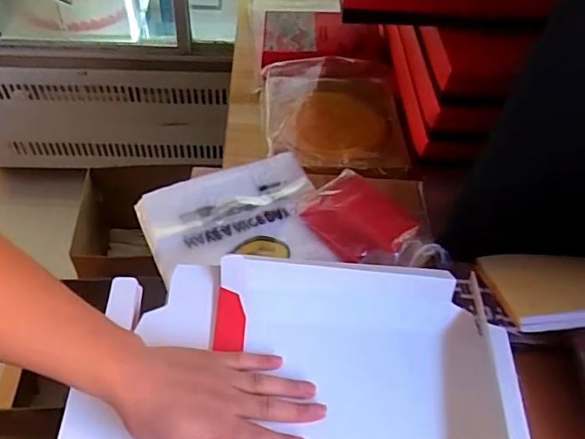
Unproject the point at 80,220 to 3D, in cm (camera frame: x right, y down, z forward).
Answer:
(-54.0, 0.3, 123.0)

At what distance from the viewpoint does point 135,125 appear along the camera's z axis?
1.430 metres

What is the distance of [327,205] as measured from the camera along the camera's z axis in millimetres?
542

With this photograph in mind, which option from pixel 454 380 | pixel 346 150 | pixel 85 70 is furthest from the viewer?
pixel 85 70

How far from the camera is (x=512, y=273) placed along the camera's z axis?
1.581 feet

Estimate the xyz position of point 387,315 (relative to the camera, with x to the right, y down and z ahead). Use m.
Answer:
(0.088, 0.090, 0.467)

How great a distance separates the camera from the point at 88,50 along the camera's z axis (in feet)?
4.118

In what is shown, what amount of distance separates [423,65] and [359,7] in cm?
11.4

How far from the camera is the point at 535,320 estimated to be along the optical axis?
431 millimetres

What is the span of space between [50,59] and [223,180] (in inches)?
36.83

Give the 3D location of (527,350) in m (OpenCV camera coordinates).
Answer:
(0.223, 0.124, 0.484)

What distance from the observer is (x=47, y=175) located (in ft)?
5.189

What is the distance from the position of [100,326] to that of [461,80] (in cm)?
45.3

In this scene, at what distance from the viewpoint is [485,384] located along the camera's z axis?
17.70 inches

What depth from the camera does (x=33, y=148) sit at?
1.478 meters

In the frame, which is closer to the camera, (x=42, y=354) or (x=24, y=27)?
(x=42, y=354)

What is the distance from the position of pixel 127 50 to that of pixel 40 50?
0.744 feet

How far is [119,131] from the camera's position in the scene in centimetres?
144.5

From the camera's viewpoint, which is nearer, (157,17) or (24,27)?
(24,27)

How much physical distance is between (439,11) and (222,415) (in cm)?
49.2

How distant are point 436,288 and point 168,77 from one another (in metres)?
1.065

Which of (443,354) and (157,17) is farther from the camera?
(157,17)

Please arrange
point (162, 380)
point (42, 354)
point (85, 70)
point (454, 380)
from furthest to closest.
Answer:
1. point (85, 70)
2. point (454, 380)
3. point (162, 380)
4. point (42, 354)
